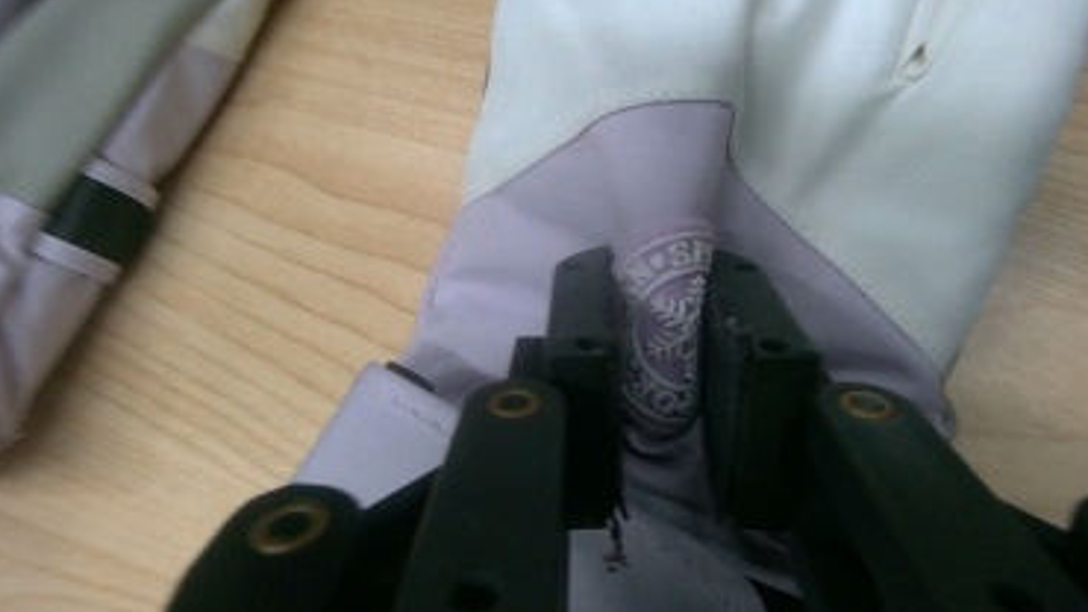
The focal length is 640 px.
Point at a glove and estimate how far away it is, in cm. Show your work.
Pixel: (780, 92)
Edges: (489, 83), (994, 270)
Size in the image = sqrt((994 - 489)**2 + (270 - 83)**2) = 539 px
Physical size ~ 8.9 cm
Distance = focal length * physical size / size in the image = 640 * 8.9 / 539 = 10.6 cm
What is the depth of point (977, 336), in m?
0.106
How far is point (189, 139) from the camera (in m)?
0.169
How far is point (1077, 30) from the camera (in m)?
0.094
